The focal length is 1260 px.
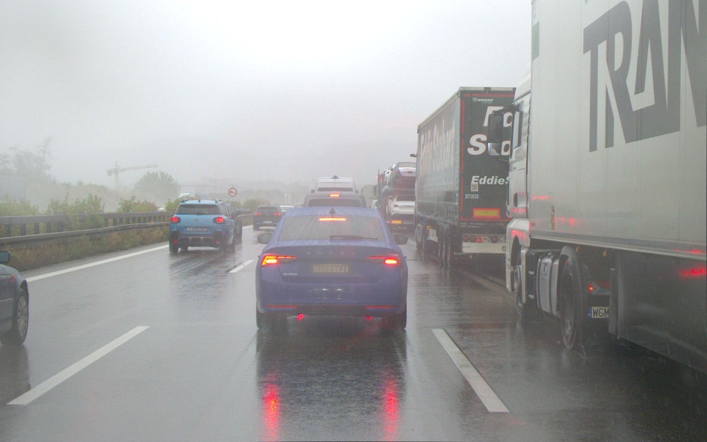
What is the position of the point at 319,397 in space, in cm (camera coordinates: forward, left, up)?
(1370, 34, -195)

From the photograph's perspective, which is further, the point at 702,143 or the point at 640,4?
the point at 640,4

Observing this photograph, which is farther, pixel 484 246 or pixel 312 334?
pixel 484 246

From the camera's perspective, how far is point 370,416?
13.7 metres

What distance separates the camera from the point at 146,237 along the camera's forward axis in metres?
41.9

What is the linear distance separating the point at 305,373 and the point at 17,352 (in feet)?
10.2

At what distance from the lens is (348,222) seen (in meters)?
13.8

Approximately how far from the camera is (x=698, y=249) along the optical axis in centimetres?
835

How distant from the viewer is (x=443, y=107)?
26390mm

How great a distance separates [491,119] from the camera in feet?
86.4

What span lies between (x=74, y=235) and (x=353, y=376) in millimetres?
21253

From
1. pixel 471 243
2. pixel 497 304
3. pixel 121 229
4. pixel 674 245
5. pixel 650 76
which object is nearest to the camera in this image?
pixel 674 245

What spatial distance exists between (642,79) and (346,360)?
210 inches

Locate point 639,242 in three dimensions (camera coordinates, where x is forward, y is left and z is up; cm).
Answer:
(997, -228, -20)

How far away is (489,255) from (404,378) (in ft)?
42.2

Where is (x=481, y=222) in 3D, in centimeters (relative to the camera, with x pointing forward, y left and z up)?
(2635, -272, -13)

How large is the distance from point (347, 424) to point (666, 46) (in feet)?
20.3

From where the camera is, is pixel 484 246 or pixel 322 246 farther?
pixel 484 246

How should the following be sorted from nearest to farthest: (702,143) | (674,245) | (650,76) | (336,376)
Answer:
(702,143)
(674,245)
(650,76)
(336,376)

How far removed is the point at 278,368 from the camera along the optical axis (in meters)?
13.7

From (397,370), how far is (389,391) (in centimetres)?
24

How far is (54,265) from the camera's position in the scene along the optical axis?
2936 centimetres

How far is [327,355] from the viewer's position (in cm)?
1371
